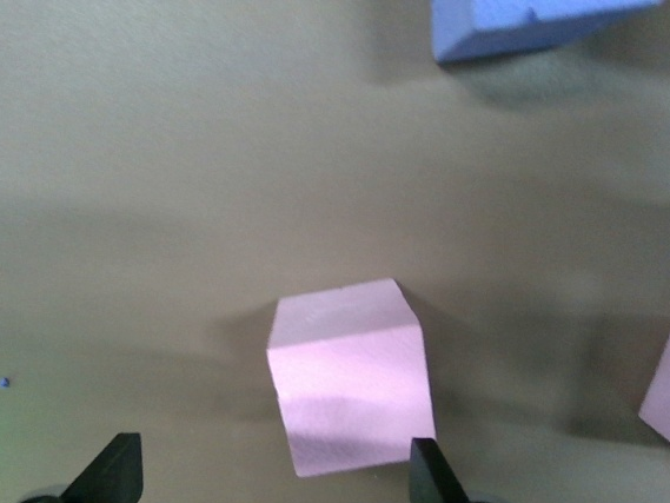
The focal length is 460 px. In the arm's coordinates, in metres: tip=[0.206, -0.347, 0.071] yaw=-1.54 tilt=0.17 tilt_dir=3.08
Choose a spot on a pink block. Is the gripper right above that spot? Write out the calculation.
Pink block: at (346, 359)
Going straight down, the gripper lands at: (279, 433)
Gap right in the image ≈ 0.026 m
Gap up in the image ≈ 0.031 m
Image right, in the arm's axes = (cos(yaw), sin(yaw)) = (cos(-1.54), sin(-1.54)) = (0.031, -1.000)
Image up, in the arm's axes = (-sin(yaw), cos(yaw)) = (1.000, 0.031)
Move = gap right × image right + gap up × image up = 0.026 × (0.031, -1.000) + 0.031 × (1.000, 0.031) = (0.032, -0.025) m
Target = tip + move = (0.206, -0.347) + (0.032, -0.025) = (0.238, -0.372) m
Distance to move = √(0.032² + (-0.025)²) = 0.041 m
Lined up (within 0.02 m)? 0.041 ≥ 0.02, so no
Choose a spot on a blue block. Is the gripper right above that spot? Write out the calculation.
Blue block: at (470, 28)
Going straight down, the gripper lands at: (279, 433)
Gap right in the image ≈ 0.065 m
Gap up in the image ≈ 0.145 m
Image right, in the arm's axes = (cos(yaw), sin(yaw)) = (cos(-1.54), sin(-1.54)) = (0.031, -1.000)
Image up, in the arm's axes = (-sin(yaw), cos(yaw)) = (1.000, 0.031)
Move = gap right × image right + gap up × image up = 0.065 × (0.031, -1.000) + 0.145 × (1.000, 0.031) = (0.147, -0.061) m
Target = tip + move = (0.206, -0.347) + (0.147, -0.061) = (0.353, -0.408) m
Distance to move = √(0.147² + (-0.061)²) = 0.159 m
Lined up (within 0.02 m)? 0.159 ≥ 0.02, so no
